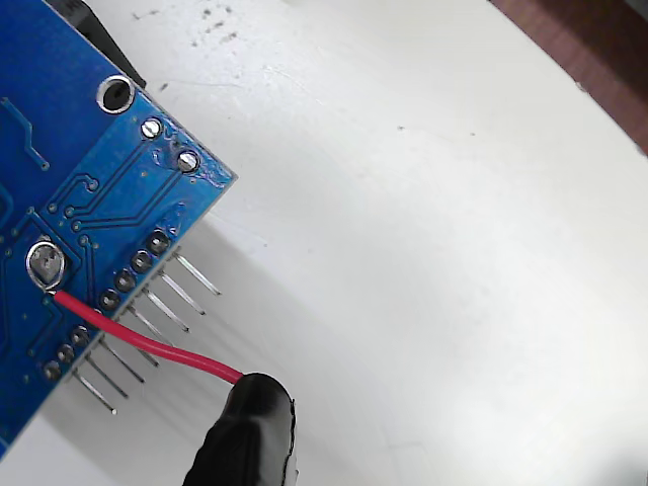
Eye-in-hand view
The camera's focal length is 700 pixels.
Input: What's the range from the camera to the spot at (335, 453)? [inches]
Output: Roughly 6.3 in from the viewpoint.
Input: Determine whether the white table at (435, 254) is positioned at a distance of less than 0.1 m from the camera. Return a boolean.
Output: False
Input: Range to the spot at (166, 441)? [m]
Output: The depth is 0.155 m.
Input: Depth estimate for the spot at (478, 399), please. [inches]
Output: The camera is 6.4 in from the spot at (478, 399).
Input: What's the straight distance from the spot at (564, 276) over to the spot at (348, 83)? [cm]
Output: It comes to 7.1 cm.
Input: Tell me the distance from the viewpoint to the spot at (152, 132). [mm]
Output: Estimated at 105 mm.
